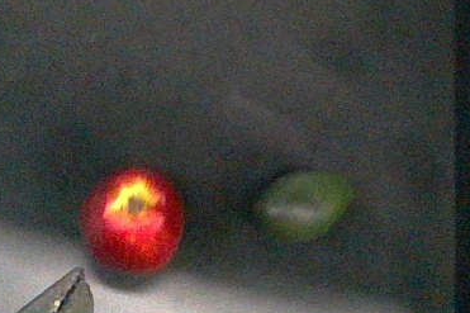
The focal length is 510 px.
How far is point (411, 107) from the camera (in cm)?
53.0
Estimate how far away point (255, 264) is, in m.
0.417
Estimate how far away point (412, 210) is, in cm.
48.0
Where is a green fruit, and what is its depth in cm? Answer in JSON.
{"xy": [304, 203], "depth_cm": 39.0}
